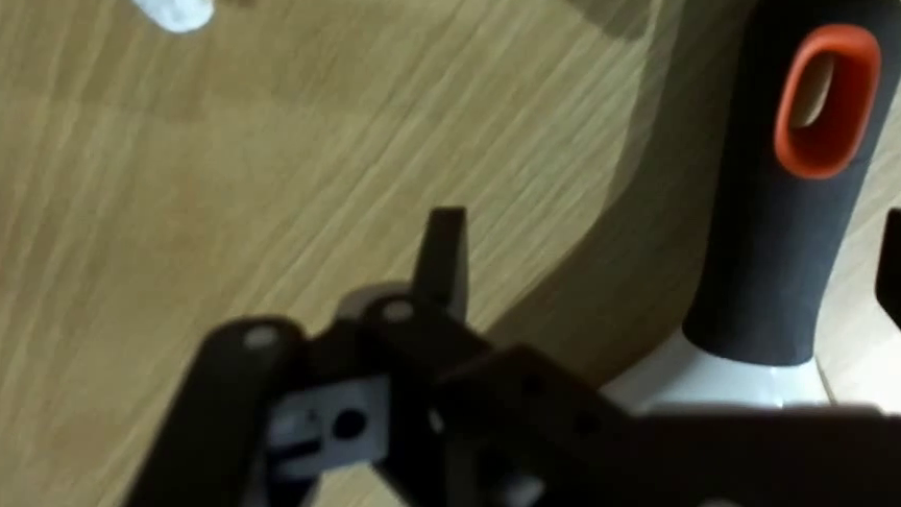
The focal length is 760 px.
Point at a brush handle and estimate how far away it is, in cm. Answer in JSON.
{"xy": [829, 15], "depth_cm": 17.1}
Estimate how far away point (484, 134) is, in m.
0.223
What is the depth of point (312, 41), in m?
0.215
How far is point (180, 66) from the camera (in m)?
0.223
